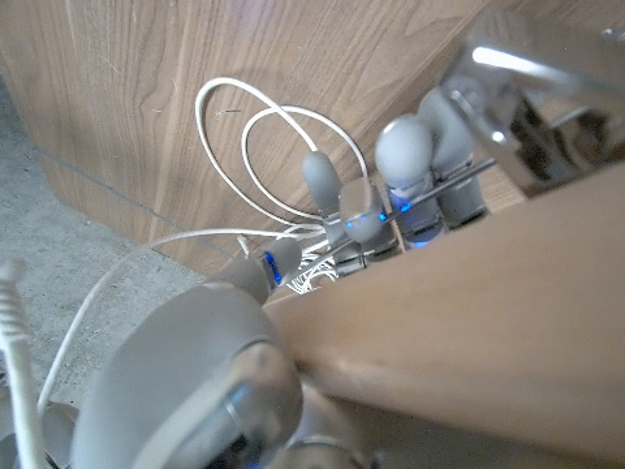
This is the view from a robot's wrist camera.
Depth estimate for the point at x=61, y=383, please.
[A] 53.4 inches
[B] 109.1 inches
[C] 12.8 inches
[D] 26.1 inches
D

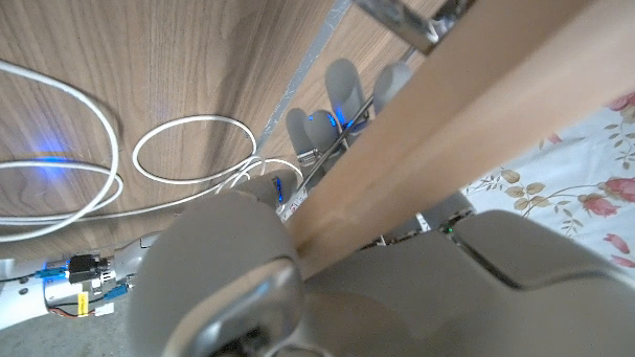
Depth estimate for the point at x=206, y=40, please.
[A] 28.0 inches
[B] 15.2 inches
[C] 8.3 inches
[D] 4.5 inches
C

